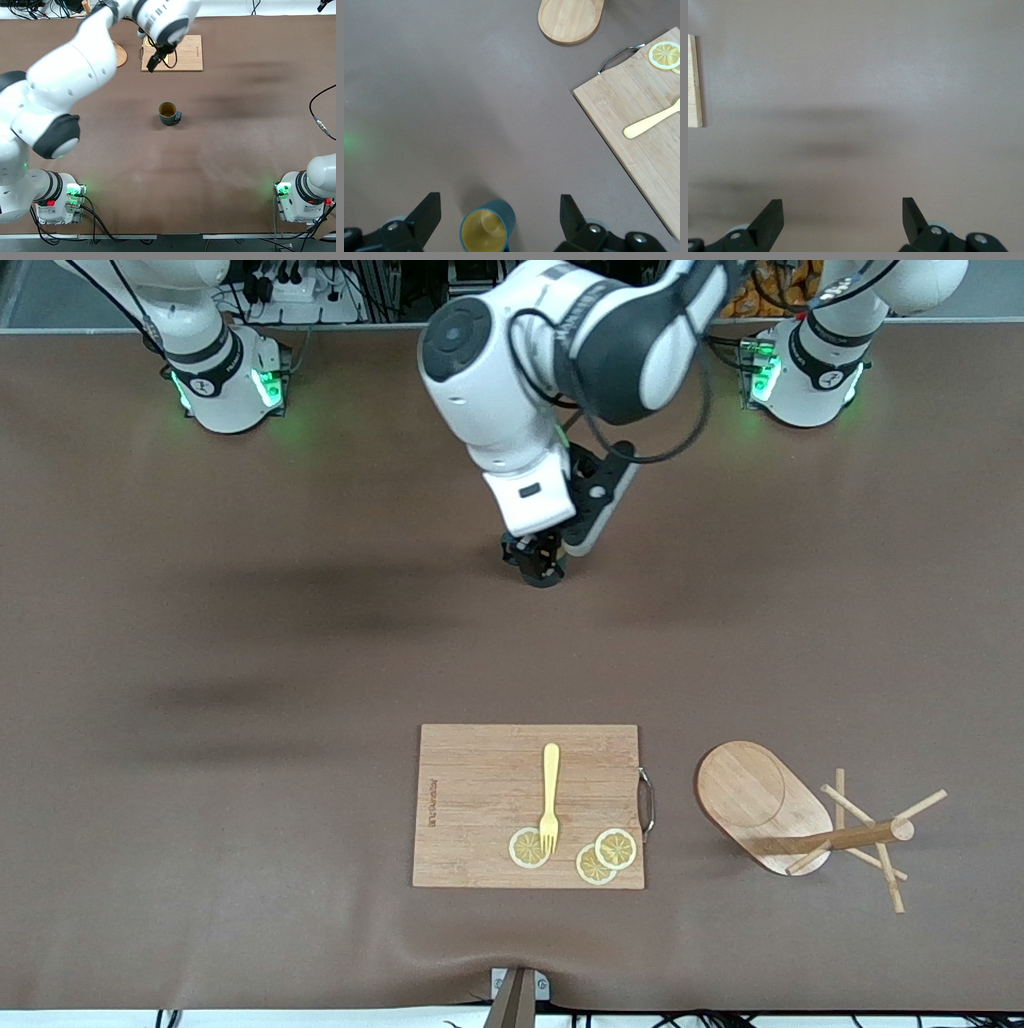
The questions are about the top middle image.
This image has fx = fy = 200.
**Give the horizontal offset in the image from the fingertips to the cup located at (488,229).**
Left by 4.2 centimeters.

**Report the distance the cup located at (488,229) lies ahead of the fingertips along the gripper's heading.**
About 24.2 centimeters.

